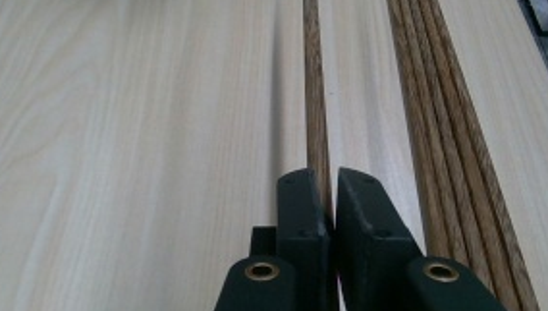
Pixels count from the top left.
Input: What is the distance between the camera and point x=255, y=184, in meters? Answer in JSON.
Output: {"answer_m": 0.176}
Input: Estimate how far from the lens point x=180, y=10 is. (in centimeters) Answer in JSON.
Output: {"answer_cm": 24.3}
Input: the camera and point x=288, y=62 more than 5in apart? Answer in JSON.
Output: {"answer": true}
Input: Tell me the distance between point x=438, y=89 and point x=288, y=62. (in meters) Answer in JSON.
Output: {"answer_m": 0.075}
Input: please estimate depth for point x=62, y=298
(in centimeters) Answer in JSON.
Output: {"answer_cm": 15.2}
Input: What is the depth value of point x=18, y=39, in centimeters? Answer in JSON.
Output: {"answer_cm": 23.6}
